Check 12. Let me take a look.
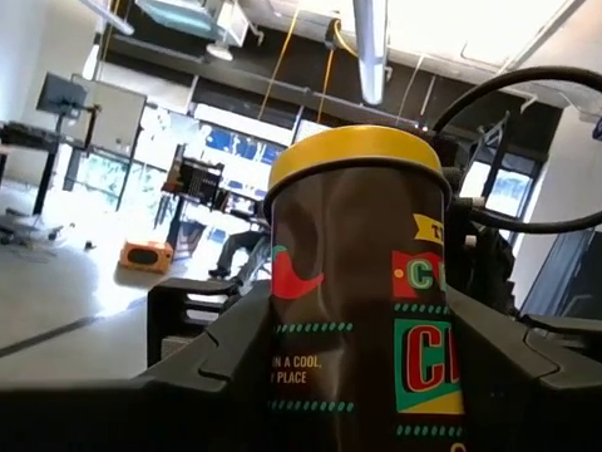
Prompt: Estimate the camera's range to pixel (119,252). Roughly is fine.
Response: 3.8 meters

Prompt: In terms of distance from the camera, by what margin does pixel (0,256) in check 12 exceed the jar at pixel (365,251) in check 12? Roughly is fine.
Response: 3.0 meters

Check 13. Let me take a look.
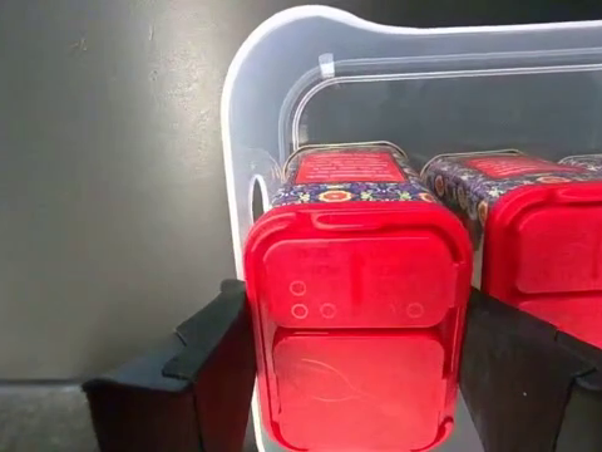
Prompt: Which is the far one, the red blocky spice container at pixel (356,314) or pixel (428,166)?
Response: pixel (428,166)

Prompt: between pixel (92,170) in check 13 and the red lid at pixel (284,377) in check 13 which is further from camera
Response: pixel (92,170) in check 13

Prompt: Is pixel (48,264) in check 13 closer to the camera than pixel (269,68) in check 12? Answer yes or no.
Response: yes

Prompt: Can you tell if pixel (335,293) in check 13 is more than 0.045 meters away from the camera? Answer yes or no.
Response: yes

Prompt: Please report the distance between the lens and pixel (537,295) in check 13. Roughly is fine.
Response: 0.1 meters

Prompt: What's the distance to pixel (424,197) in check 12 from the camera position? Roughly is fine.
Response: 0.1 meters

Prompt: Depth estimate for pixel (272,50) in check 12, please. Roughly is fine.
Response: 4.4 meters

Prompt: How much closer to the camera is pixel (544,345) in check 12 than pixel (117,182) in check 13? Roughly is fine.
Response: 0.1 meters

